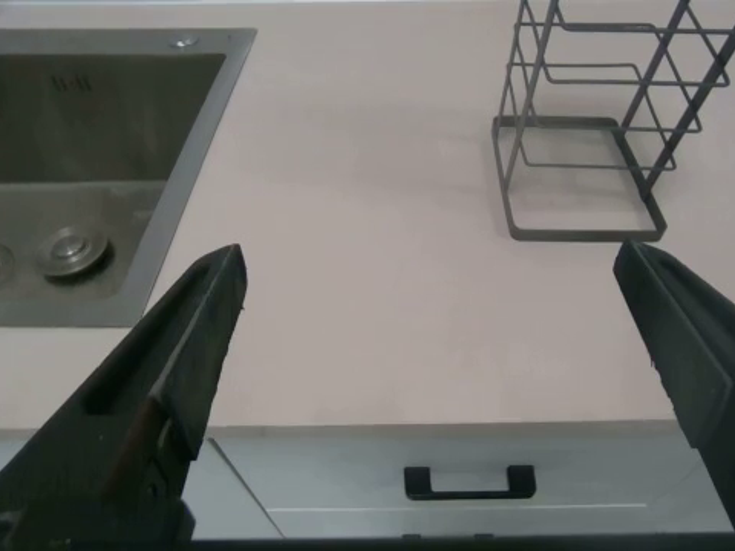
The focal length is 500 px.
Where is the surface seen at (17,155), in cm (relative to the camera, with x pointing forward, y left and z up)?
(70.3, 47.5, 16.3)

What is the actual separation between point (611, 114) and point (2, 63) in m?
0.703

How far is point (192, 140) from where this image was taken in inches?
19.07

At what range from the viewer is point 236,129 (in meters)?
0.497

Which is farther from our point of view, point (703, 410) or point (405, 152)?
point (405, 152)

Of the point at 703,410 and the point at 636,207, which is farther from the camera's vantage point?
the point at 636,207

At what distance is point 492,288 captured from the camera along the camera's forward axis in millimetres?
359

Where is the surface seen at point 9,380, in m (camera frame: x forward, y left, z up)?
(0.325, 0.226, -0.067)

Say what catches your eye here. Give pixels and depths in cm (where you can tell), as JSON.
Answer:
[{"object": "black drawer handle", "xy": [470, 495], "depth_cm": 40.3}, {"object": "dark grey wire rack", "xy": [581, 138]}]

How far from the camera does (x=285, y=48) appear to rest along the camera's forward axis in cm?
60.7

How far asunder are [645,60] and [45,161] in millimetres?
794

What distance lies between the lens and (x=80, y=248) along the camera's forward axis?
63.6 cm

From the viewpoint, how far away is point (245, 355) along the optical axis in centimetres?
33.0

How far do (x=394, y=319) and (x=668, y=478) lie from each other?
11.95 inches

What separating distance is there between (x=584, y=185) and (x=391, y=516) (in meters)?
0.376

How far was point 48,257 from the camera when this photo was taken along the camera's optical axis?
0.633 m

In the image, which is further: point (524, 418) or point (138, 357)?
point (524, 418)

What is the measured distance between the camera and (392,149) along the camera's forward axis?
469 mm
